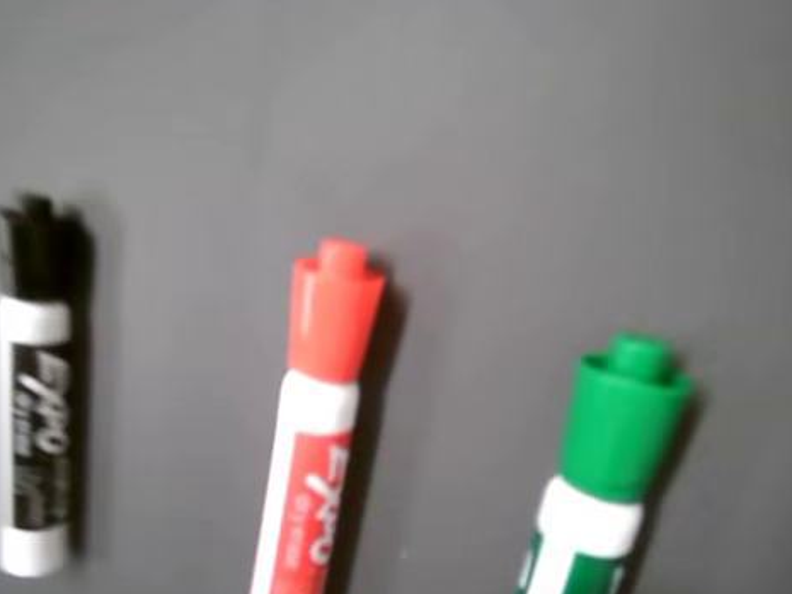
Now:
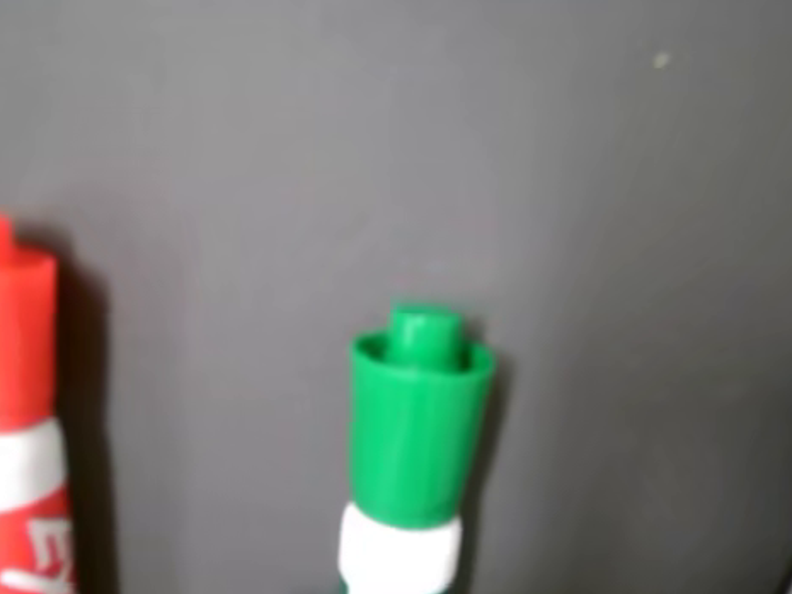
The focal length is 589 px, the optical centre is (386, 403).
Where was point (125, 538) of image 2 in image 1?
[378, 477]
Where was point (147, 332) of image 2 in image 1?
[428, 333]
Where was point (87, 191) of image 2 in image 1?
[412, 236]
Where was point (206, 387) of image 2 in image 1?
[460, 377]
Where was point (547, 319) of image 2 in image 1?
[739, 361]
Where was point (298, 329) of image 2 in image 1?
[536, 344]
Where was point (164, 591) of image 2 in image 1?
[395, 523]
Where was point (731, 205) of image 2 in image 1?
out of view
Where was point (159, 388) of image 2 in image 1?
[427, 373]
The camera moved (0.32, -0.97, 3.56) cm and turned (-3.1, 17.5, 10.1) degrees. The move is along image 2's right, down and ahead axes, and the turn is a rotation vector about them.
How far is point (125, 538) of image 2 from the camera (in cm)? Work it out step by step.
Same point in image 1: (378, 477)
Lens distortion: small
With the camera's turn undone = (378, 477) rotated by (3.1, -17.5, -10.1) degrees = (204, 464)
Shift in x = 204 - 125 = 79 px
Pixels from centre = 204 - 386 = -182 px
Depth = (focal length × move right - pixels from centre × move ahead) / shift = (589 × 0.32 - (-182) × 3.56) / 79 = (188.48 - (-647.92)) / 79 = 836.4 / 79 = 10.6 cm
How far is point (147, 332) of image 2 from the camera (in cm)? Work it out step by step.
Same point in image 1: (428, 333)
Lens distortion: small
With the camera's turn undone = (428, 333) rotated by (3.1, -17.5, -10.1) degrees = (229, 308)
Shift in x = 229 - 147 = 82 px
Pixels from centre = 229 - 386 = -157 px
Depth = (focal length × move right - pixels from centre × move ahead) / shift = (589 × 0.32 - (-157) × 3.56) / 82 = (188.48 - (-558.92)) / 82 = 747.4 / 82 = 9.1 cm
